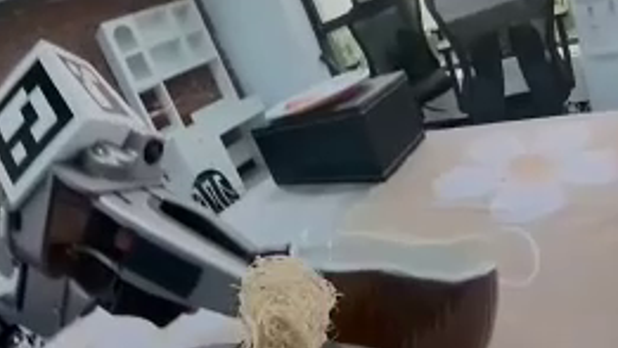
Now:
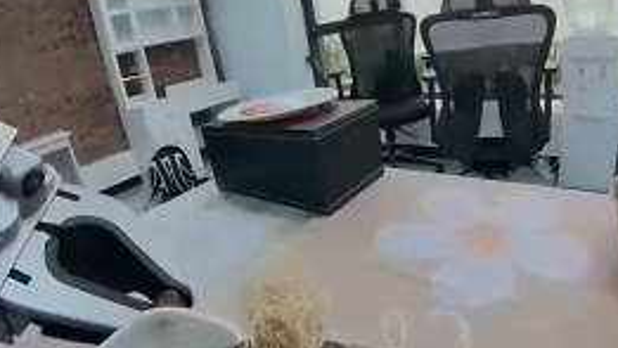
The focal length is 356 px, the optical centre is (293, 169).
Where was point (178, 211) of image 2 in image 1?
[248, 207]
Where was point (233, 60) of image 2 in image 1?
[249, 75]
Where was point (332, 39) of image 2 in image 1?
[341, 33]
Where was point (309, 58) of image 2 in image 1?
[322, 57]
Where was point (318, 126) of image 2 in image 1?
[360, 102]
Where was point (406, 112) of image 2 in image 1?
[428, 88]
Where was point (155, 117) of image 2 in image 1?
[187, 145]
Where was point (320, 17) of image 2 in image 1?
[325, 15]
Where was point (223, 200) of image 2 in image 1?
[284, 191]
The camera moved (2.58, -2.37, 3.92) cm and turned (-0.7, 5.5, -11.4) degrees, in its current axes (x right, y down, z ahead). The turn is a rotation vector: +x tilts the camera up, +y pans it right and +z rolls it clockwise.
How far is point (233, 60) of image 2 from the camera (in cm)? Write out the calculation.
In image 1: (249, 75)
Lens distortion: small
With the camera's turn undone = (249, 75) rotated by (0.7, -5.5, 11.4) degrees = (234, 59)
Disparity in x = 234 - 233 = 1 px, too small to triangulate
Depth: about 352.7 cm
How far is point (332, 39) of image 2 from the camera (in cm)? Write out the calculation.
In image 1: (341, 33)
Lens distortion: small
With the camera's turn undone = (341, 33) rotated by (0.7, -5.5, 11.4) degrees = (333, 38)
Disparity in x = 333 - 332 = 1 px, too small to triangulate
Depth: about 310.1 cm
